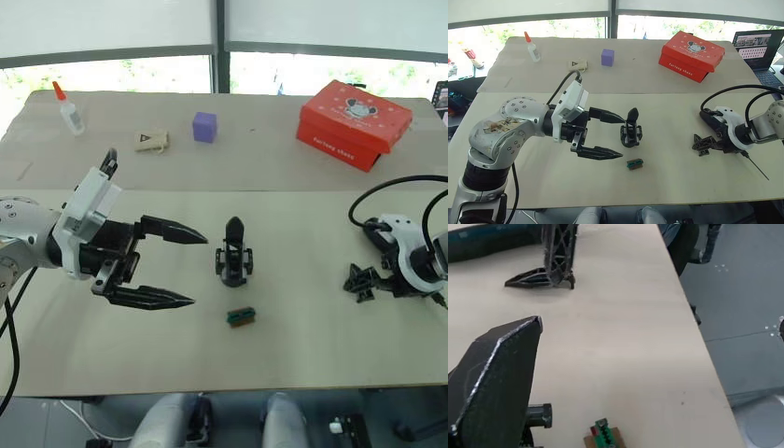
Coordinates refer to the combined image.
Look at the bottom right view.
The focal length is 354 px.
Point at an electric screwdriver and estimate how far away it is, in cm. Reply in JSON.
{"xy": [483, 241], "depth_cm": 41.8}
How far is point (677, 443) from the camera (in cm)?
26.3
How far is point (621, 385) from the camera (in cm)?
30.1
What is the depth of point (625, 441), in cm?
26.3
